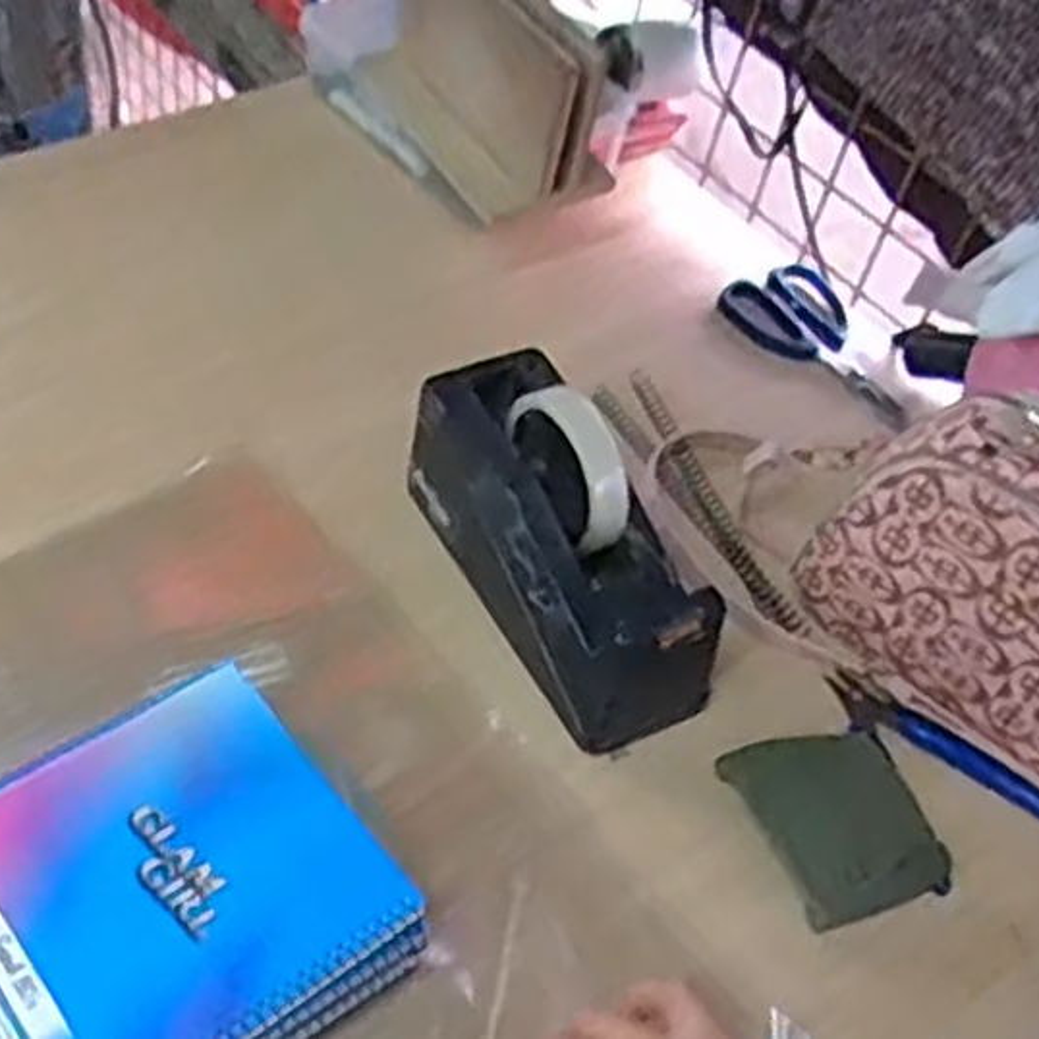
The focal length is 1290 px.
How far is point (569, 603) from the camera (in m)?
0.629
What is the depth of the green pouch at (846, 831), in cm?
60.7
